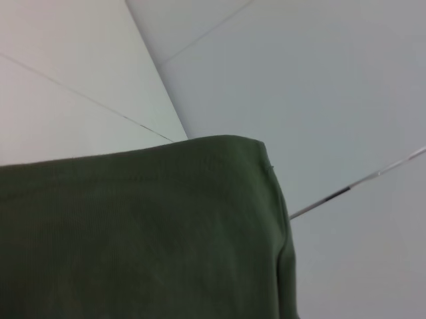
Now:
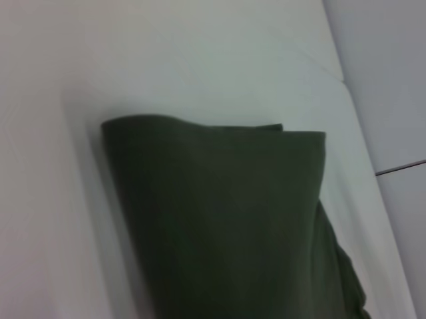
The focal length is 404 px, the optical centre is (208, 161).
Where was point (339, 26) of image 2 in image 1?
[178, 95]
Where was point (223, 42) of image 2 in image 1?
out of view
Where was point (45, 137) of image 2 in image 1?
out of view
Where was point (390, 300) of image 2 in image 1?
out of view
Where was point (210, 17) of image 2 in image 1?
out of view
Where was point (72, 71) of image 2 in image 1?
out of view
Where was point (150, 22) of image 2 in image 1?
out of view
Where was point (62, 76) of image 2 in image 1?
out of view
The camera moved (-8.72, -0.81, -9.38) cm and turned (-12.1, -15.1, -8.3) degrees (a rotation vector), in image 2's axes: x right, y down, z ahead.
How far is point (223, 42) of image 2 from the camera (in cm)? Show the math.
Same point in image 1: out of view, so can't triangulate
Estimated depth: about 39.8 cm
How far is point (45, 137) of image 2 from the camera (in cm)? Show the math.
Same point in image 1: out of view, so can't triangulate
Estimated depth: about 20.1 cm
